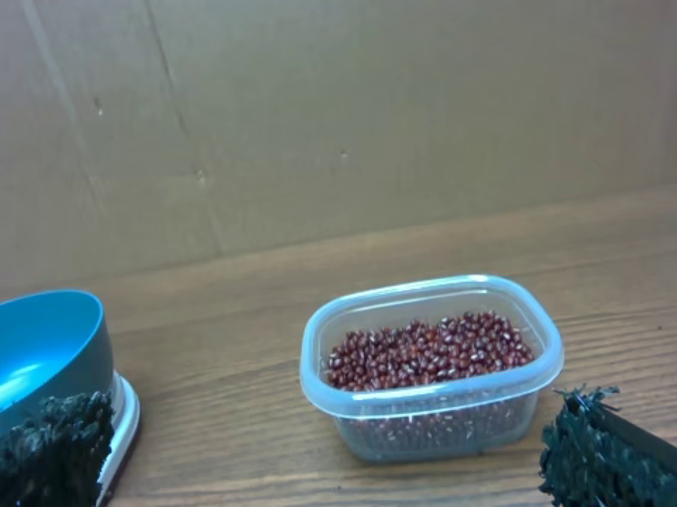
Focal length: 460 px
depth order pixel (157, 295) vs pixel (432, 293) - farther	Pixel (157, 295).
distance from camera to pixel (533, 244)	52.9 cm.
pixel (37, 59) distance from lens	54.4 cm.
depth to pixel (188, 47)	54.3 cm.
